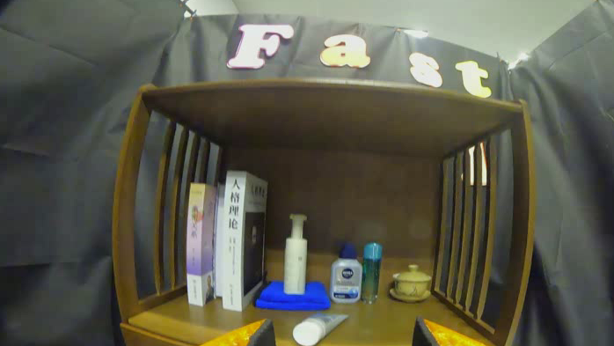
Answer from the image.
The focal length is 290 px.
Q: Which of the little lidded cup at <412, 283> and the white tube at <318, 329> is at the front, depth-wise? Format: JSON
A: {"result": "white tube"}
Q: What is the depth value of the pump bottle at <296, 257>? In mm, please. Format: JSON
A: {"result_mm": 529}
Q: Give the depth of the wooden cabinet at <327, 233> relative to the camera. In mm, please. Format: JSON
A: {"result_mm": 635}
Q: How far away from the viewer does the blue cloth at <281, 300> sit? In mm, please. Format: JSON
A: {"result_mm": 458}
